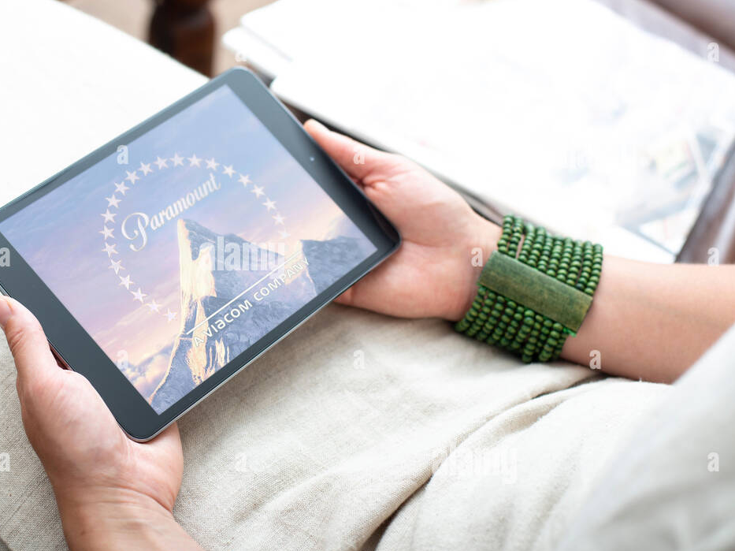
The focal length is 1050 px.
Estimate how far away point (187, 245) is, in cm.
55.2
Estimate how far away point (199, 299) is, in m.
0.544
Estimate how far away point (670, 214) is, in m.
0.663
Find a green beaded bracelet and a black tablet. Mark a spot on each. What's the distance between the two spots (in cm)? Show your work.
Green beaded bracelet: pixel (532, 292), depth ≈ 57.8 cm
Black tablet: pixel (183, 247), depth ≈ 55.0 cm
Offset across the image ≈ 19.3 cm
Depth offset = 57.8 − 55.0 = 2.8 cm
Straight-line distance = √(offset across the image² + depth offset²) = √(19.3² + 2.8²) = 19.5 cm
